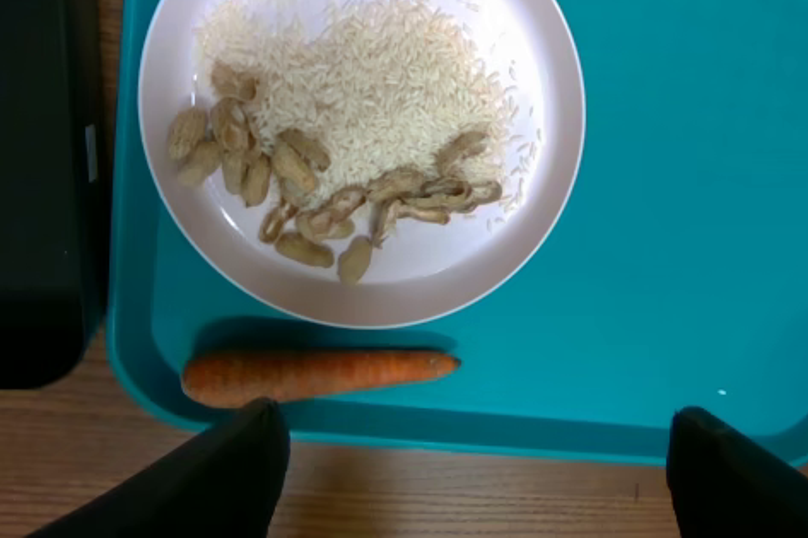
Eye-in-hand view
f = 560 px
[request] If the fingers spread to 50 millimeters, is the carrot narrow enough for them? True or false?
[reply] True
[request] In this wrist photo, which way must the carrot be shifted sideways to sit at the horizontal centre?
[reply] Right
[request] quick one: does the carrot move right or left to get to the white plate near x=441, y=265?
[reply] Right
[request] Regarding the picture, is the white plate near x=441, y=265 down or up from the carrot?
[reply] Up
